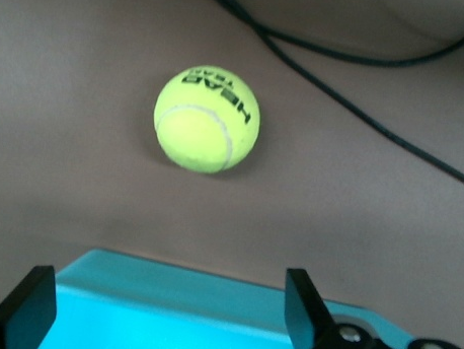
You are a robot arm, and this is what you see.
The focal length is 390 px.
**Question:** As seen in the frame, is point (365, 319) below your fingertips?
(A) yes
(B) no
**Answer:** A

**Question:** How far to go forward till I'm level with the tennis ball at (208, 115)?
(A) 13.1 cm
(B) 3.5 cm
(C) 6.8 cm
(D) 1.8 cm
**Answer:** C

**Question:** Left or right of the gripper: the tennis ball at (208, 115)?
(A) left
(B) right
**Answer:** B

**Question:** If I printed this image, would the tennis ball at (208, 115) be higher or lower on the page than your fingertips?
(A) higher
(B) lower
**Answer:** A

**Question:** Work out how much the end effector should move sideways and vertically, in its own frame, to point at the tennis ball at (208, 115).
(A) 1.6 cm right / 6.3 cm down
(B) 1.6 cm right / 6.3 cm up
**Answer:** B

